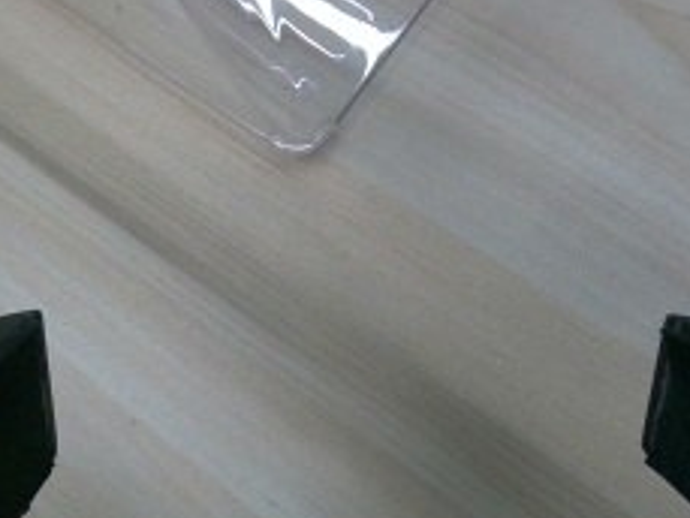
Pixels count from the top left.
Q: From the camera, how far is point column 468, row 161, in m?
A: About 0.164 m
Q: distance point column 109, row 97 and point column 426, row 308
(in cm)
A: About 10.5 cm
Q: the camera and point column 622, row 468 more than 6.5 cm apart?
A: Yep
